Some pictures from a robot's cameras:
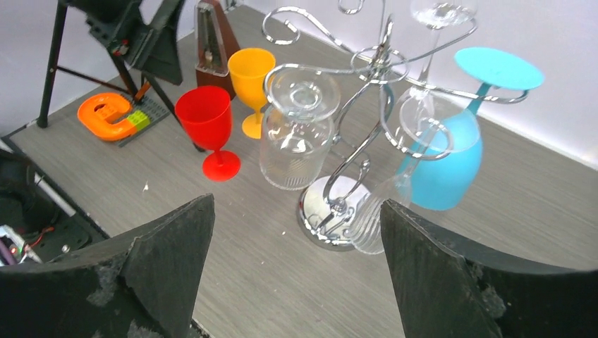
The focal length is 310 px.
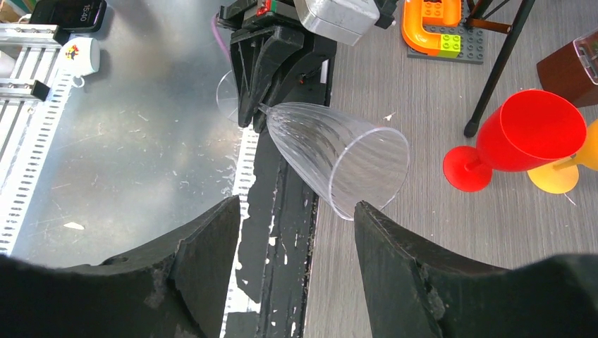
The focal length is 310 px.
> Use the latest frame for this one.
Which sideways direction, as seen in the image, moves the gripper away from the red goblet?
left
